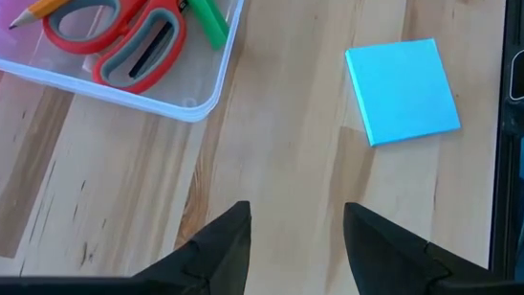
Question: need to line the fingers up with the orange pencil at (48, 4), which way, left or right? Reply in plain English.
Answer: Relative to the gripper, the orange pencil at (48, 4) is on the left.

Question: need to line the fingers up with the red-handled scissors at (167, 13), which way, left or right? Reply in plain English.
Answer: Relative to the gripper, the red-handled scissors at (167, 13) is on the left.

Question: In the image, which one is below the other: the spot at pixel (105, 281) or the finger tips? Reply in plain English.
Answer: The spot at pixel (105, 281) appears below the finger tips in the image.

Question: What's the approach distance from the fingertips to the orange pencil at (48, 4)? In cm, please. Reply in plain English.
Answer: Ignoring sideways offset, the orange pencil at (48, 4) is ahead of the fingertips along the gripper's pointing direction by 9.9 centimetres.

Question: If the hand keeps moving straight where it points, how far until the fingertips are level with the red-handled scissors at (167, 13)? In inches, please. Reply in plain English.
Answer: The approach depth from the fingertips to the red-handled scissors at (167, 13) is about 4.9 inches.

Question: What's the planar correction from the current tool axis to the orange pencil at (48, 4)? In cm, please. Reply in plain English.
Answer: The sideways and vertical offset from the gripper's axis to the orange pencil at (48, 4) is 14.0 centimetres to the left and 8.1 centimetres up.

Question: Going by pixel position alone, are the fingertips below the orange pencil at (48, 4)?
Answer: Yes.

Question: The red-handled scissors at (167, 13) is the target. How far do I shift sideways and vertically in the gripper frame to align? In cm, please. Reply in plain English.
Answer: To line the gripper up with the red-handled scissors at (167, 13) in its own frame, it should move 8.0 centimetres to the left and 7.8 centimetres up.

